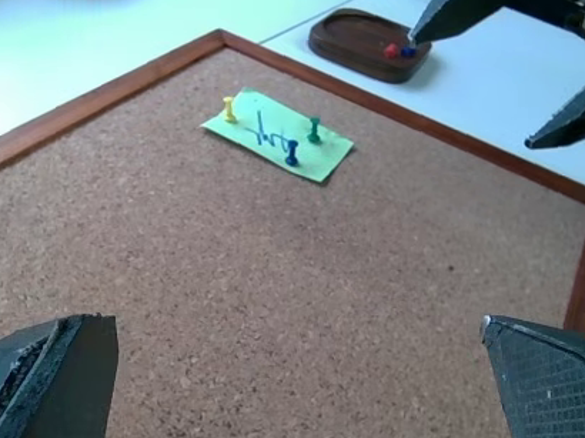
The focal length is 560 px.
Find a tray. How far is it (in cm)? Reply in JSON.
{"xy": [360, 52], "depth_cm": 40.1}
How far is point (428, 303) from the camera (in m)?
0.255
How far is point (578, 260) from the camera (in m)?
0.293
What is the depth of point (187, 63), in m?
0.371
